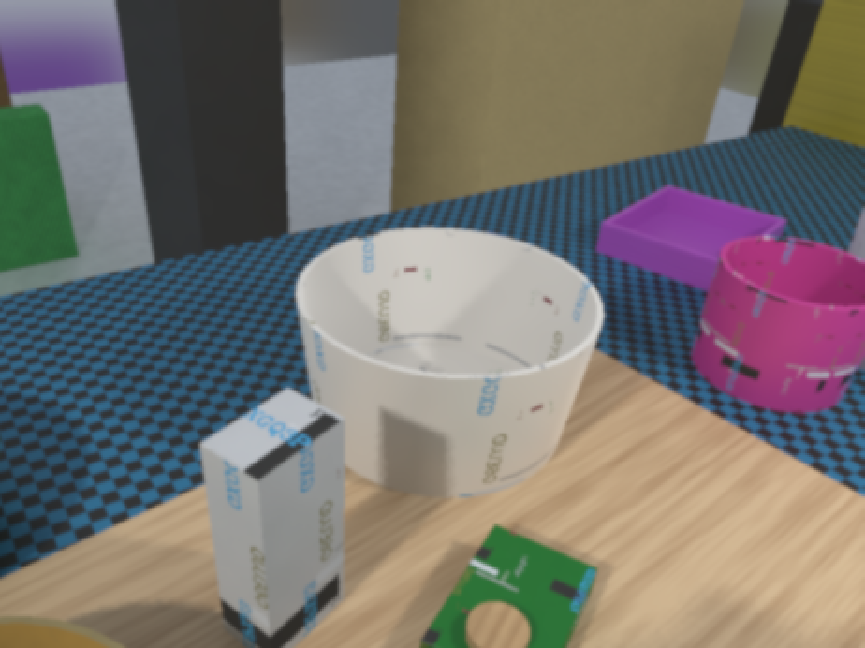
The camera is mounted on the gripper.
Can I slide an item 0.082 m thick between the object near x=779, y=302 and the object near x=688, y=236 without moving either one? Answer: no
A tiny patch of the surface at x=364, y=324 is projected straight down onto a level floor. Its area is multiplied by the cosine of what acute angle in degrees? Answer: 84 degrees
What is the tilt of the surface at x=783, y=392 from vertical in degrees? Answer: 2 degrees
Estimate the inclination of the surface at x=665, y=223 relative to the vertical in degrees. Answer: 89 degrees
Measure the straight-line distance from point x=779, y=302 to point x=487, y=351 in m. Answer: 0.183 m
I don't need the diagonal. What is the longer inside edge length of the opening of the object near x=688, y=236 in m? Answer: 0.124 m
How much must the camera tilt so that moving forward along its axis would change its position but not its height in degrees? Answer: 31 degrees
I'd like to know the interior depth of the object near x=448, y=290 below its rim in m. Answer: 0.084 m
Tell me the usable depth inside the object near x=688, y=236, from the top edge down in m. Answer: 0.023 m
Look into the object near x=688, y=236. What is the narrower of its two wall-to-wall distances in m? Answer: 0.106 m
